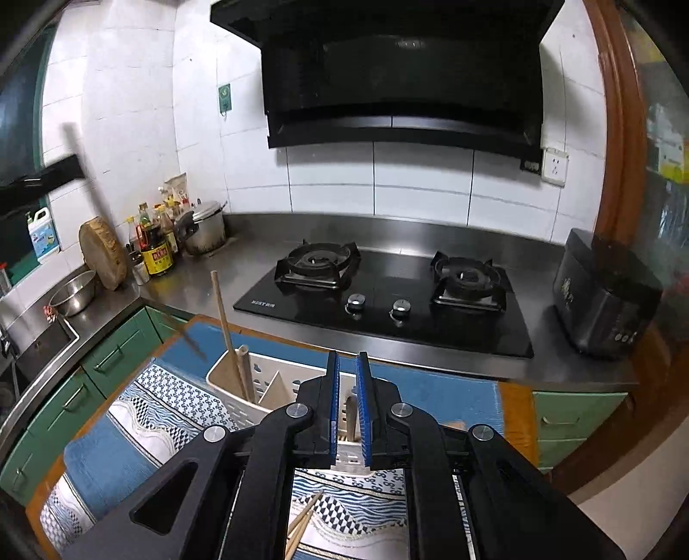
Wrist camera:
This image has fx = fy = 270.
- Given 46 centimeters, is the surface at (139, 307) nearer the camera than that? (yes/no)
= No
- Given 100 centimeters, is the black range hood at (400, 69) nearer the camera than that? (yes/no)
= Yes
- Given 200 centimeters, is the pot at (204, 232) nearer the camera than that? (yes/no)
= Yes
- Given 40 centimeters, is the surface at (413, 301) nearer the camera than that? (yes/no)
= No
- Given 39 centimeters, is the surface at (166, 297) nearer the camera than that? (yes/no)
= No
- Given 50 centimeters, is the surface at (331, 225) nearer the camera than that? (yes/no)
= No
